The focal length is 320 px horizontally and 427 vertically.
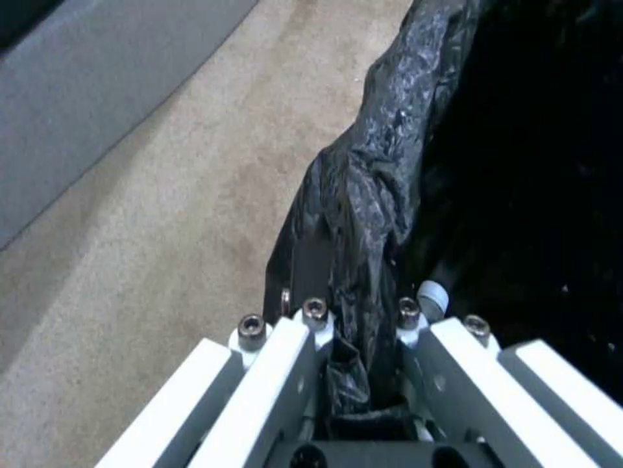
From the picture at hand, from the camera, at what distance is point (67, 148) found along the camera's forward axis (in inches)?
18.27

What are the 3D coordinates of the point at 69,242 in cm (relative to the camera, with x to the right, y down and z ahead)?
(-35.6, 1.1, 45.9)

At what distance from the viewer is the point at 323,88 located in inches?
25.89

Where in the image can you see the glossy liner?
(363,214)

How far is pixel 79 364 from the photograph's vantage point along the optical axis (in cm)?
39.4

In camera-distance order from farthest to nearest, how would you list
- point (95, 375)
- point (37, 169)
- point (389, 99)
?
1. point (37, 169)
2. point (95, 375)
3. point (389, 99)

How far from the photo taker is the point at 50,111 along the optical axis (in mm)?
421

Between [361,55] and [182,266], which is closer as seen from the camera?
[182,266]

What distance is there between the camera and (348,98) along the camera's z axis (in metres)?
0.65

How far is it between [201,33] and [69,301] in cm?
42.2

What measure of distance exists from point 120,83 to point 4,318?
29.1 cm

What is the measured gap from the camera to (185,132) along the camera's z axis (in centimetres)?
57.0

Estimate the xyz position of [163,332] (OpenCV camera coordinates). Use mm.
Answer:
(-199, 99, 421)

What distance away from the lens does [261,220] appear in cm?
51.0

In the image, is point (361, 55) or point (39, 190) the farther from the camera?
point (361, 55)

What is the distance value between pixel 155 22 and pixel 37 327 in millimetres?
377

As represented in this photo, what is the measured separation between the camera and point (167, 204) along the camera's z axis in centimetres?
50.4

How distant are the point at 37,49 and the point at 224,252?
0.959 feet
